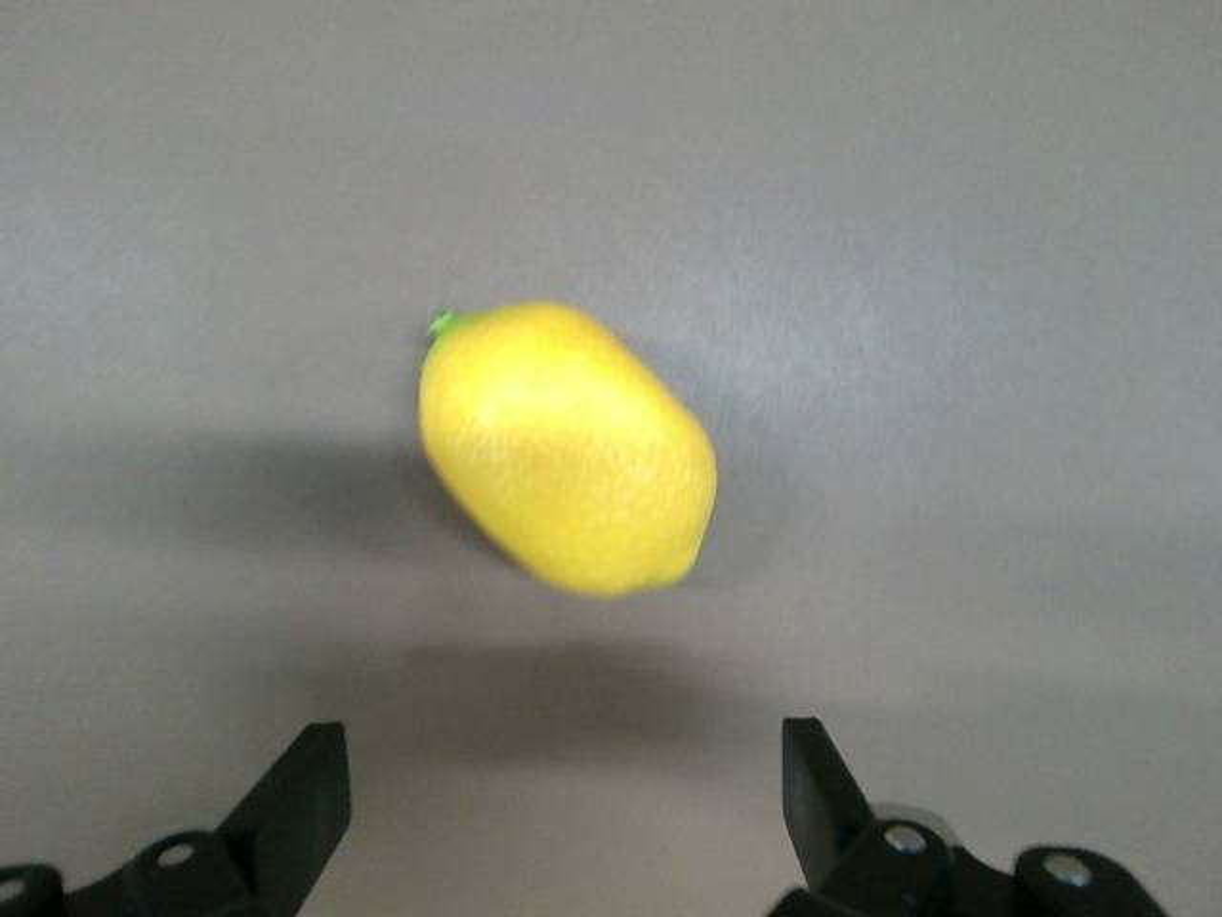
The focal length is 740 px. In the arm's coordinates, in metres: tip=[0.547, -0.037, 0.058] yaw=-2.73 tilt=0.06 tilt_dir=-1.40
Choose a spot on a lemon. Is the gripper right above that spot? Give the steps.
Lemon: pixel (569, 453)
Where the gripper would land: (574, 648)
Error right in the image ≈ 0.002 m
Error up in the image ≈ 0.061 m
Image right, in the arm's axes = (cos(yaw), sin(yaw)) = (cos(-2.73), sin(-2.73)) = (-0.916, -0.400)
Image up, in the arm's axes = (-sin(yaw), cos(yaw)) = (0.400, -0.916)
Move = error right × image right + error up × image up = 0.002 × (-0.916, -0.400) + 0.061 × (0.400, -0.916) = (0.023, -0.057) m
New position = tip + move = (0.547, -0.037) + (0.023, -0.057) = (0.570, -0.094) m
Distance to move = √(0.023² + (-0.057)²) = 0.061 m
Lined up (within 0.02 m)? 0.061 ≥ 0.02, so no
